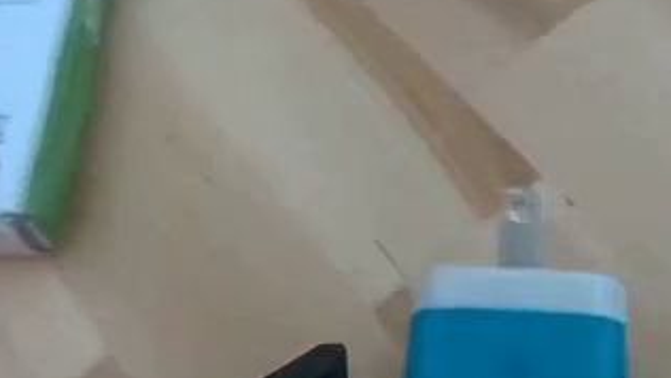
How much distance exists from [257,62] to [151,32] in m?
0.030

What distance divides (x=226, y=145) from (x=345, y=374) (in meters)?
0.072

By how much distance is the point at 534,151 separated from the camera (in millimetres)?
146

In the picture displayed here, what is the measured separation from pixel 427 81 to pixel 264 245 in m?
0.053

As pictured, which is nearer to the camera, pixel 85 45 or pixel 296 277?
pixel 296 277

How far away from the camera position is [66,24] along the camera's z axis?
6.66 inches

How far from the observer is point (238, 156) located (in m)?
0.161

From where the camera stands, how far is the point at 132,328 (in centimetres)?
14.5

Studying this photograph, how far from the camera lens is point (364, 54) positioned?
16.8 centimetres

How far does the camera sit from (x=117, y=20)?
0.616 feet

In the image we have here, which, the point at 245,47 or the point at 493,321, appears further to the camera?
the point at 245,47

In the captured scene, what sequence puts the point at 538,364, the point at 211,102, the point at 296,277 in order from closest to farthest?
1. the point at 538,364
2. the point at 296,277
3. the point at 211,102

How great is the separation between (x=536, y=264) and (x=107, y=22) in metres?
0.123

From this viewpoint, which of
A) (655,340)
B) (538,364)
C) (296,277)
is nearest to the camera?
(538,364)

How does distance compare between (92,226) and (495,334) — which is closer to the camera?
(495,334)

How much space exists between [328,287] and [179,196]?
0.041 metres

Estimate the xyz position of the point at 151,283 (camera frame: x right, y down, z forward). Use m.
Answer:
(-0.037, 0.020, 0.149)

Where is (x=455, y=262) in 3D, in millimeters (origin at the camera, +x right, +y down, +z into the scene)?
(24, 15, 137)

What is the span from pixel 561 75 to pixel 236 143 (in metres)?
0.075

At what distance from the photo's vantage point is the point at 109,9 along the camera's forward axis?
18.7 centimetres

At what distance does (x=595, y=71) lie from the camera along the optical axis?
0.153 meters

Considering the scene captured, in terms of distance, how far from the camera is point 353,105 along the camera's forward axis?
0.161 metres

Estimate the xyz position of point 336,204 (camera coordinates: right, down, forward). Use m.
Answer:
(0.001, 0.004, 0.149)
